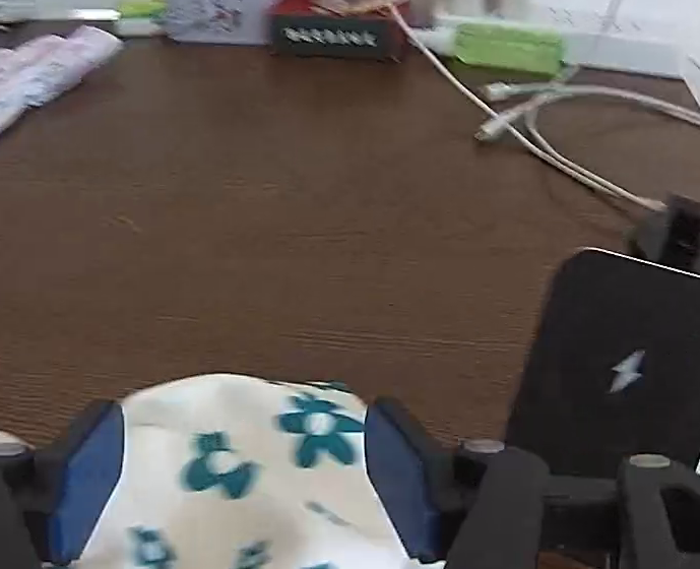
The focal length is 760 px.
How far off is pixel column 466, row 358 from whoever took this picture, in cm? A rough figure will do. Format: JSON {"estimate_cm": 31}
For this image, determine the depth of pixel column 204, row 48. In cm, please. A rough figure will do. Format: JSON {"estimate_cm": 59}
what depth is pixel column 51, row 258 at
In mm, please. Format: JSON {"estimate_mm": 361}
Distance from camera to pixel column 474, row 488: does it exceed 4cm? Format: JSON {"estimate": true}
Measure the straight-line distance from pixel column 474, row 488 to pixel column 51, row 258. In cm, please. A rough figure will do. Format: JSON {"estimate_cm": 31}
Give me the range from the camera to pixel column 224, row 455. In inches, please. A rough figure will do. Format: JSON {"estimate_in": 8}
